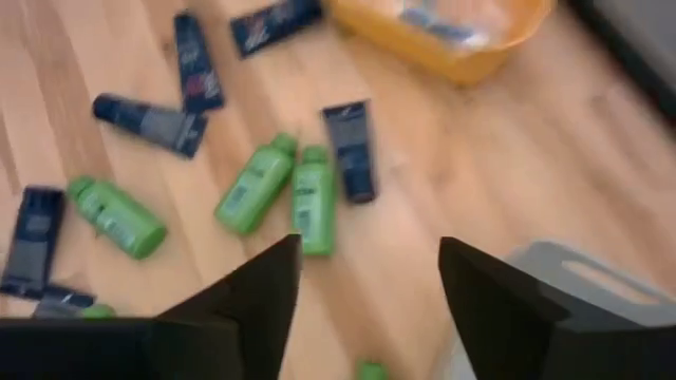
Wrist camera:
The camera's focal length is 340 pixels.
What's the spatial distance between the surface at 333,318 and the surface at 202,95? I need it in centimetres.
25
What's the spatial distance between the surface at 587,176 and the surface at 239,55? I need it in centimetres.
36
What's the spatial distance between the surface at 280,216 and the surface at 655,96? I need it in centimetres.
38
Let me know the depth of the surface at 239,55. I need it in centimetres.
36
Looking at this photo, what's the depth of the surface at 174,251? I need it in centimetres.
31
